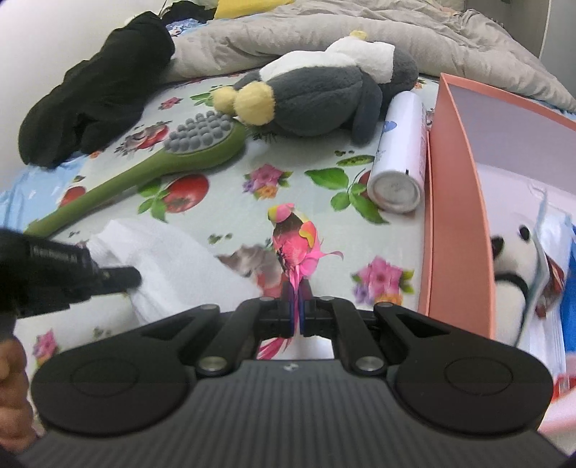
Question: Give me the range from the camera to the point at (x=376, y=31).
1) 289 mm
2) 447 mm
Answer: 2

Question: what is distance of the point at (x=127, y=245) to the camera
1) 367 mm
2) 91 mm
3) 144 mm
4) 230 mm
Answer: 4

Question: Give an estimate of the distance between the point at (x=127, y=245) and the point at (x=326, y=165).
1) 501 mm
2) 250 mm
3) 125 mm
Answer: 2

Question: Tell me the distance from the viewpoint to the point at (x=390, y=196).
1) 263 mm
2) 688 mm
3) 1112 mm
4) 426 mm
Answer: 1

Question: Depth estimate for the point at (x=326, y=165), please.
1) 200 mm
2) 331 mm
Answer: 2

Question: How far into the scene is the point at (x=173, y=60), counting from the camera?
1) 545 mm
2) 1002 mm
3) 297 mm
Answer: 1

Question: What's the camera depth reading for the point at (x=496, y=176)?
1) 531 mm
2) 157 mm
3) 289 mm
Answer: 3

